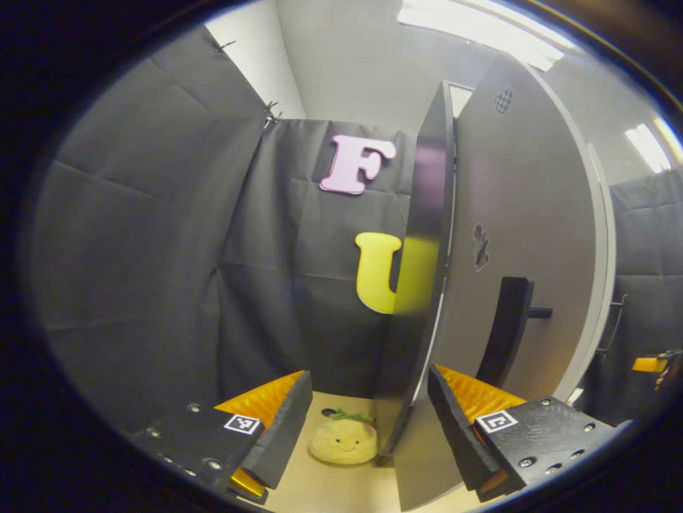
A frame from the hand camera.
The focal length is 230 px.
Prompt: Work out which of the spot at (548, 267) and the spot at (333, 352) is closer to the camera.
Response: spot at (548, 267)

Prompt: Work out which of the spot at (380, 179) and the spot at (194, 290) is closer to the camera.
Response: spot at (194, 290)

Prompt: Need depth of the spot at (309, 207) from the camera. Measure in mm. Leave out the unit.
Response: 887

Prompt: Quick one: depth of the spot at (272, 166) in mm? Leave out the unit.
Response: 907

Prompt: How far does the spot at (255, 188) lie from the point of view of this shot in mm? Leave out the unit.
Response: 876

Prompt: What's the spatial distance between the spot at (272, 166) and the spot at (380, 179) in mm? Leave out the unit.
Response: 480

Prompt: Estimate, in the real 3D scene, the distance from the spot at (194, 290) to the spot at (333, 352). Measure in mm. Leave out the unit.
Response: 584

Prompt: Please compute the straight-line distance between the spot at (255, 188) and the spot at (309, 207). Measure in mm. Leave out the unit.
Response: 263

